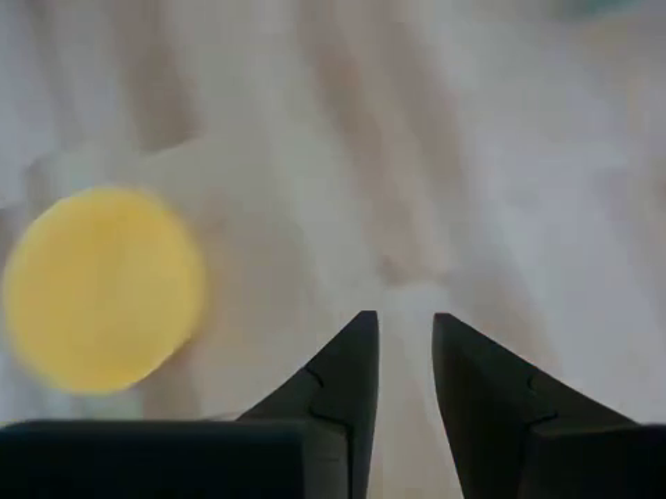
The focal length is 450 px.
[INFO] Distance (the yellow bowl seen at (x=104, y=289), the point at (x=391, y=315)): 18.9 cm.
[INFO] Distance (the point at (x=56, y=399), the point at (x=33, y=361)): 3.7 cm.
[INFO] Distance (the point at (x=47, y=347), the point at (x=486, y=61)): 34.2 cm.
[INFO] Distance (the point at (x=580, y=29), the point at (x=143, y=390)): 37.8 cm.
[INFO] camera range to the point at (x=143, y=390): 29.7 cm.
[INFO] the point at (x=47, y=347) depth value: 29.2 cm.
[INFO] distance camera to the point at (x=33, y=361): 28.6 cm.
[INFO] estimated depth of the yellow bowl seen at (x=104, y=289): 30.5 cm.
